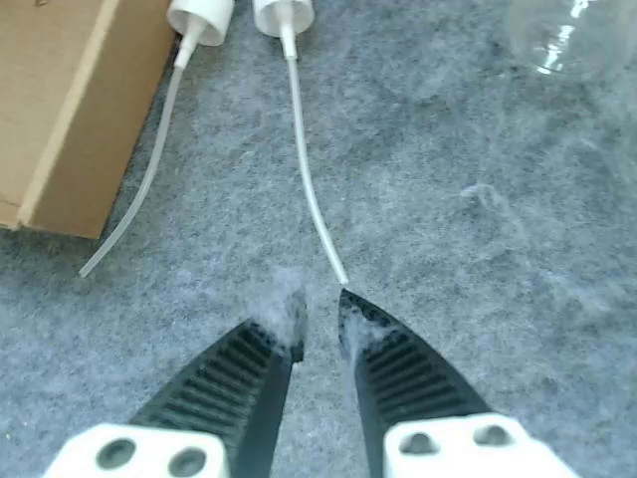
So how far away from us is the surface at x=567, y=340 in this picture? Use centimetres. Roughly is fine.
Approximately 16 cm.
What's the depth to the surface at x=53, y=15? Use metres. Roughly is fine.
Roughly 0.20 m.
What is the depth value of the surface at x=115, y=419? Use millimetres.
It's about 175 mm away.
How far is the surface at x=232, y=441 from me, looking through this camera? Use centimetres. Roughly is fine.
That's 8 cm.
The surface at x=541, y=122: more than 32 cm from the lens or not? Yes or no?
No.
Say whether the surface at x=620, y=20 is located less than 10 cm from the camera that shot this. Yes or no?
No.
